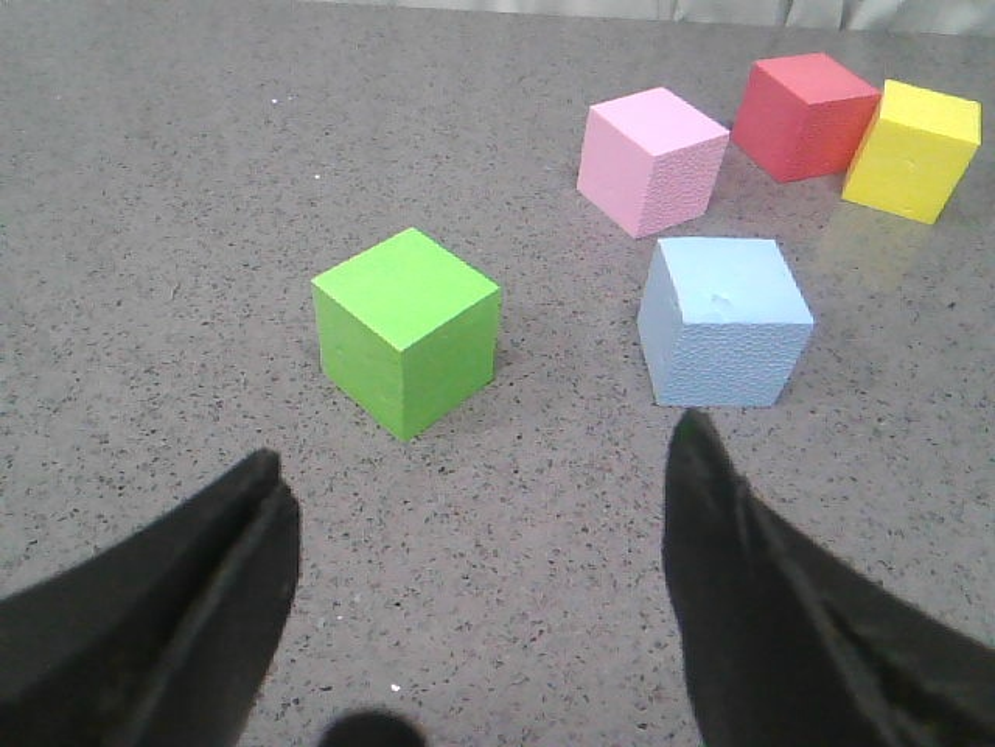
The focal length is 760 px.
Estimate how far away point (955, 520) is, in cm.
34.5
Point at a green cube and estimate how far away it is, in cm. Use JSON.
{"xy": [406, 312], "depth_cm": 32.8}
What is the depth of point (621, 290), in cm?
44.3
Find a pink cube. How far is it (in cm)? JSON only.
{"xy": [650, 154], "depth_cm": 44.0}
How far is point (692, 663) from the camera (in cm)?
10.4
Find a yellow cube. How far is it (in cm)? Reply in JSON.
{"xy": [921, 143], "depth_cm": 48.0}
